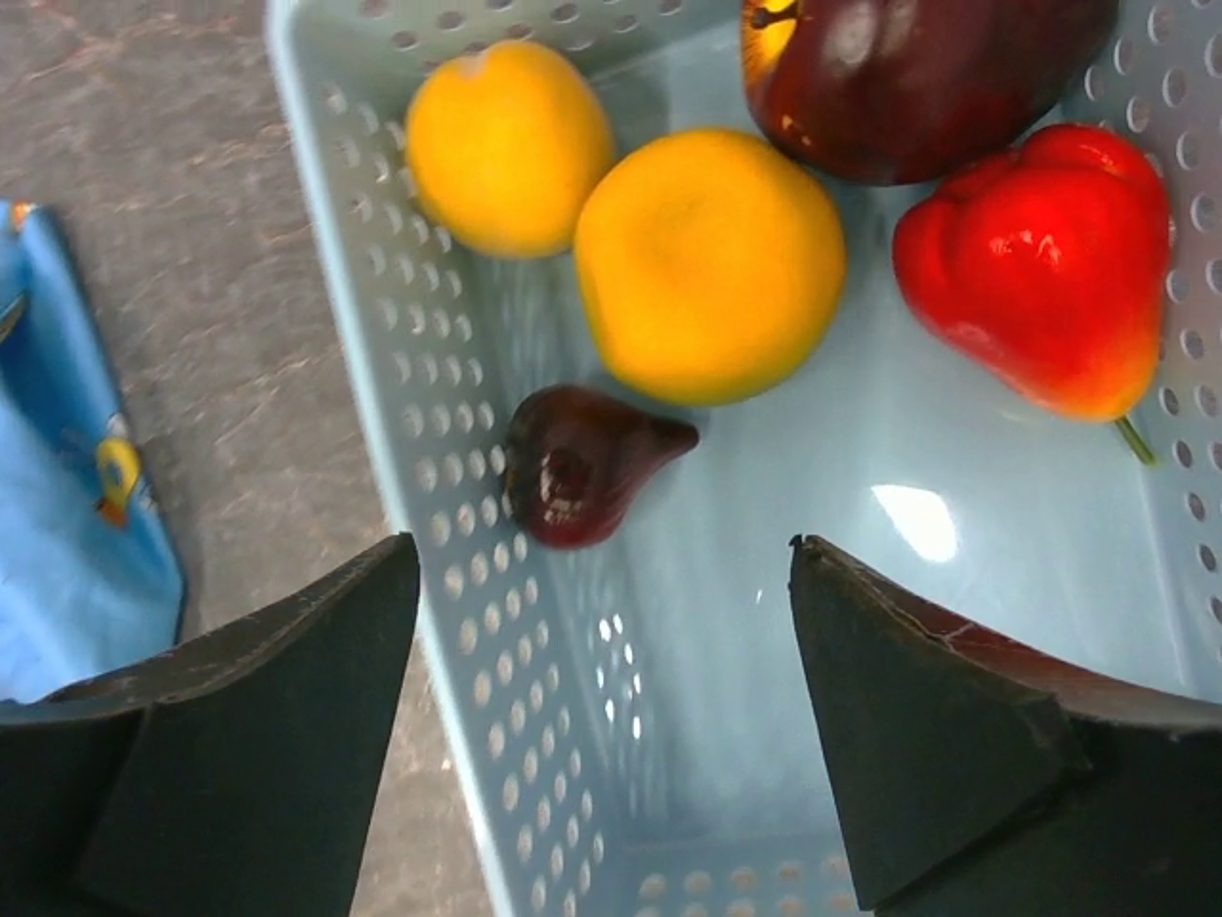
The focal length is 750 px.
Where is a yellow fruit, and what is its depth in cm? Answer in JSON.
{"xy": [506, 144], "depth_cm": 19.9}
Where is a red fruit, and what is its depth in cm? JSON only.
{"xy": [1041, 258], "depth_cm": 17.1}
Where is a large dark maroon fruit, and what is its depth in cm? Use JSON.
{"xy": [917, 77], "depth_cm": 17.0}
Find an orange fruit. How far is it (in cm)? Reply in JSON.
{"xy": [707, 258], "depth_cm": 18.7}
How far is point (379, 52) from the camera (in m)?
0.208
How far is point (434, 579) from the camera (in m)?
0.191
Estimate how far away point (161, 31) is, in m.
0.283
